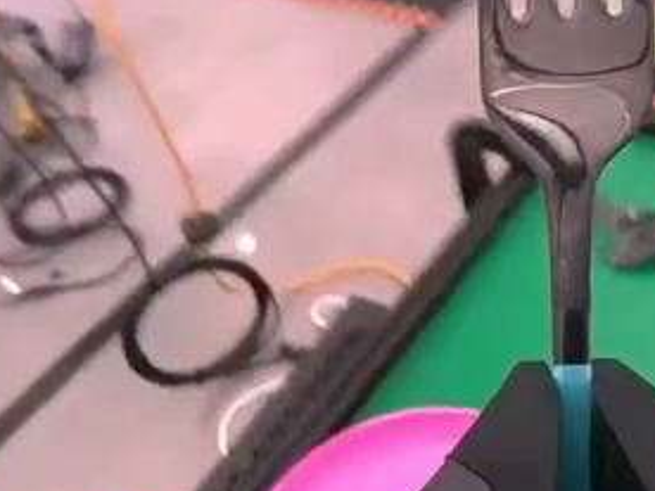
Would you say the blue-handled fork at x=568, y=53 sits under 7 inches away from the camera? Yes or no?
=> Yes.
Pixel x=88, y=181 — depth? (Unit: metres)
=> 2.158 metres.
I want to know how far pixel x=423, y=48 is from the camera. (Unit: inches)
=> 86.2 inches.
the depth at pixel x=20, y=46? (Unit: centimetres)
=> 263.3 centimetres.
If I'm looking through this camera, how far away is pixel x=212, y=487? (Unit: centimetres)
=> 47.0 centimetres.
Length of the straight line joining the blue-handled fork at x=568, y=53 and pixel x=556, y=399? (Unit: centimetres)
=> 4.7 centimetres.
